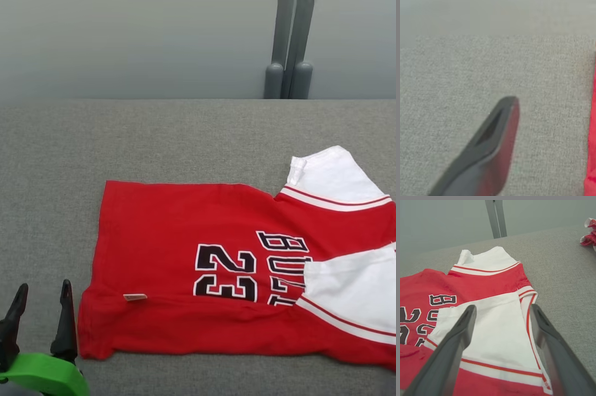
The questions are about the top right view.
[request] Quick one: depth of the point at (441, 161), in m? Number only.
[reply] 0.242
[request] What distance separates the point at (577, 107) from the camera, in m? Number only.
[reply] 0.266
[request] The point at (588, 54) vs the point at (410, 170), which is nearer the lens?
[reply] point at (410, 170)
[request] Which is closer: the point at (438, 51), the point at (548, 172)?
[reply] point at (548, 172)
